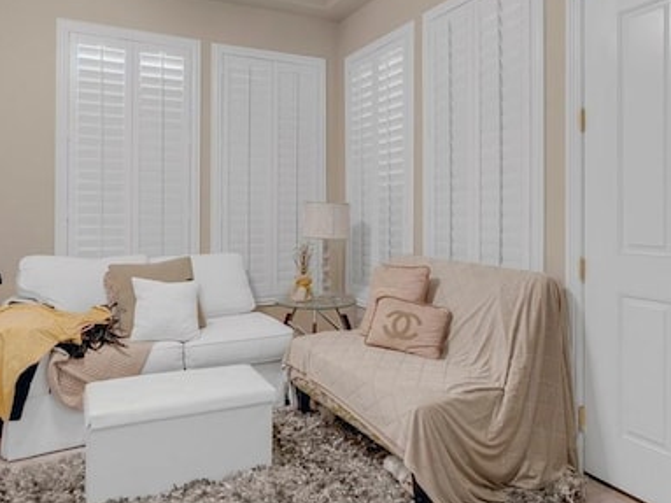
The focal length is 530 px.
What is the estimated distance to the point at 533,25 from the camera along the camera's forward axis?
8.41ft

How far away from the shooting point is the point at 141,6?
371 cm

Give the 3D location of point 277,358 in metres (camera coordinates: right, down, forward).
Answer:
(-0.35, 0.64, 3.33)

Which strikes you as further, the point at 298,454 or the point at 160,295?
the point at 160,295

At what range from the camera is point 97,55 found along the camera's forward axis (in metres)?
3.60

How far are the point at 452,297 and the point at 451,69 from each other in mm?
1380

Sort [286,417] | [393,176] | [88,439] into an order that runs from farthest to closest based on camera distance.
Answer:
[393,176] → [286,417] → [88,439]

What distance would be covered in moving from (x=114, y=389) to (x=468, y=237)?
2.00 m

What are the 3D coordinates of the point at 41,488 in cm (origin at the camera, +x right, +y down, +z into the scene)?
(-124, 98, 233)

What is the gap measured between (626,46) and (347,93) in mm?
2441

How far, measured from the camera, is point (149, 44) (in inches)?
148

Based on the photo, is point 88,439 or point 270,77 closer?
point 88,439

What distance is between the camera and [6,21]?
334 cm

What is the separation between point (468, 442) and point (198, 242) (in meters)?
2.57

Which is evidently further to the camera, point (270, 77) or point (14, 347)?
point (270, 77)

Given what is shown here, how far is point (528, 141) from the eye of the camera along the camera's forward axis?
2648mm

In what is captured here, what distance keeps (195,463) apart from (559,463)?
155 centimetres

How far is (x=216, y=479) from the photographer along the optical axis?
236cm

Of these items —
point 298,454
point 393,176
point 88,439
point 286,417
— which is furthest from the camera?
point 393,176

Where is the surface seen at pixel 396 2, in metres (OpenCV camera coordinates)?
(0.43, -1.76, 3.63)

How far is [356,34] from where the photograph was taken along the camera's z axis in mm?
4151

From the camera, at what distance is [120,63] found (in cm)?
367

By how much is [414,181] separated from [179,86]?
1873mm
